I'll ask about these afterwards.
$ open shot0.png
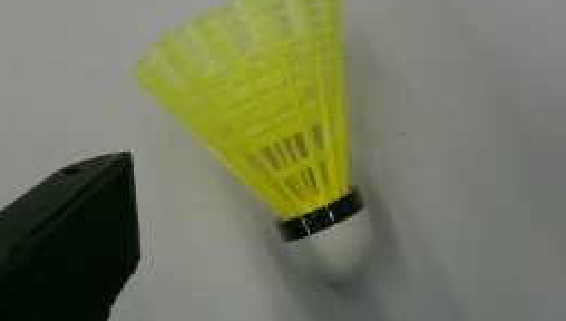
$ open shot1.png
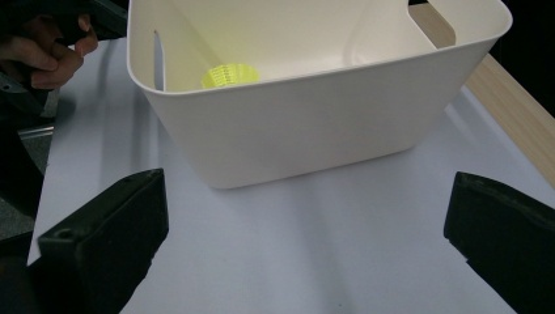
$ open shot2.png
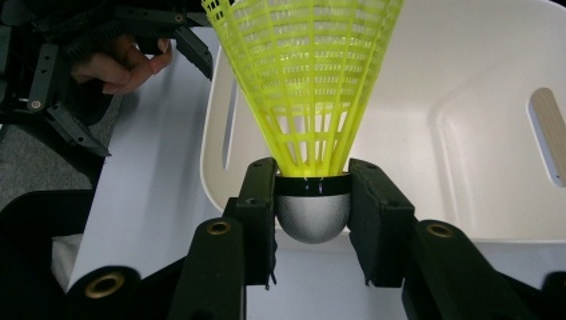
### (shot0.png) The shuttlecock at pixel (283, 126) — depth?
5.1 inches

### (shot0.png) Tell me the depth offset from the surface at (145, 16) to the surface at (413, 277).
-1.2 inches

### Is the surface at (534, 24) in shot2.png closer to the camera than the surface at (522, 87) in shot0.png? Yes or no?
no

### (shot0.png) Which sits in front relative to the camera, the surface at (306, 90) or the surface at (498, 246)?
the surface at (306, 90)

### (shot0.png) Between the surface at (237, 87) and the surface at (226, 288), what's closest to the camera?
the surface at (237, 87)

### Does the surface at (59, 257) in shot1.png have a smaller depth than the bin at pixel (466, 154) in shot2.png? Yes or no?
yes

